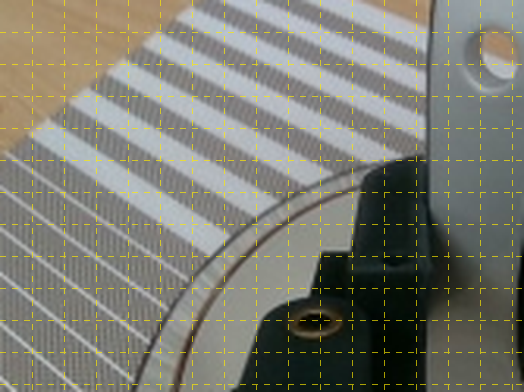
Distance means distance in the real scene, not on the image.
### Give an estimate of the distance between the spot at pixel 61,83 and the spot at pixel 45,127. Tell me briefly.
It's about 1.1 inches.

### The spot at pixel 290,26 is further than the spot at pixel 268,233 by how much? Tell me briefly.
That's about 6.2 inches.

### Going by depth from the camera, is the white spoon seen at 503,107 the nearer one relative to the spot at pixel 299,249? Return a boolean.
true

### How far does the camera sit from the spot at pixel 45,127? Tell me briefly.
Depth: 12.9 inches.

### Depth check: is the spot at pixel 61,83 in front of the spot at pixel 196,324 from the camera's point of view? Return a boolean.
false

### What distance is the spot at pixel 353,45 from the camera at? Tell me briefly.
The depth is 12.6 inches.

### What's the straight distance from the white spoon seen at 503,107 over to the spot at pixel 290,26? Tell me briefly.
Looks like 10.4 inches.

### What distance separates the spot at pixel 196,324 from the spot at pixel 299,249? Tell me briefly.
Estimated: 1.2 inches.

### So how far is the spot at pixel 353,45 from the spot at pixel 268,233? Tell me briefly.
Around 6.6 inches, point to point.

